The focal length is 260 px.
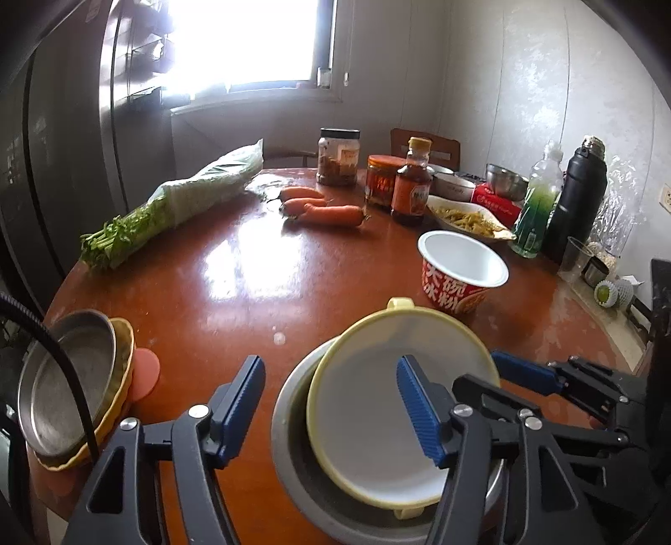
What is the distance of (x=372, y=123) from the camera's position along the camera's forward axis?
3.962 feet

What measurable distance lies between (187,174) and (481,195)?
1384mm

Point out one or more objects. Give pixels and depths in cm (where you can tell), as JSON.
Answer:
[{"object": "grey metal bowl", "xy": [294, 457], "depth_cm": 10.9}, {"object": "yellow bowl", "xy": [378, 424], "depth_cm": 13.5}, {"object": "round red-brown table", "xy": [235, 294], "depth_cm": 26.0}, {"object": "green bottle", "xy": [537, 210], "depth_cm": 33.4}, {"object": "steel plate", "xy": [89, 370]}, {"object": "instant-noodle cup", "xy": [461, 268], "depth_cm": 30.3}]

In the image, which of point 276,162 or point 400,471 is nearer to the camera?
point 400,471

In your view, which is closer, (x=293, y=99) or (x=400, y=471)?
(x=400, y=471)

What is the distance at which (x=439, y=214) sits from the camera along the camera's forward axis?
0.439 metres

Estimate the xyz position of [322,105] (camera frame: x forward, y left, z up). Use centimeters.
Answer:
(110.2, 5.5, 99.6)

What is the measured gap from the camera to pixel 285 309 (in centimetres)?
24.9

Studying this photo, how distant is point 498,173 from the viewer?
423 millimetres

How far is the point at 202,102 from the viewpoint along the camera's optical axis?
3.053ft

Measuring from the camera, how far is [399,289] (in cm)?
28.7

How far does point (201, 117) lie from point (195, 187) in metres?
1.077

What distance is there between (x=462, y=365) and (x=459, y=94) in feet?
5.074

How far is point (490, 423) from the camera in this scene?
7.1 centimetres

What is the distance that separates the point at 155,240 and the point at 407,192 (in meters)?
0.422

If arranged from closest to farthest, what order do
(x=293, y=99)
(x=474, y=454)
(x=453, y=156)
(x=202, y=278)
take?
(x=474, y=454) < (x=202, y=278) < (x=293, y=99) < (x=453, y=156)

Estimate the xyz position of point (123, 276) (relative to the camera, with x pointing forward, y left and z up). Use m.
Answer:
(0.267, 0.288, 0.022)

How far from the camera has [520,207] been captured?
41.4 cm
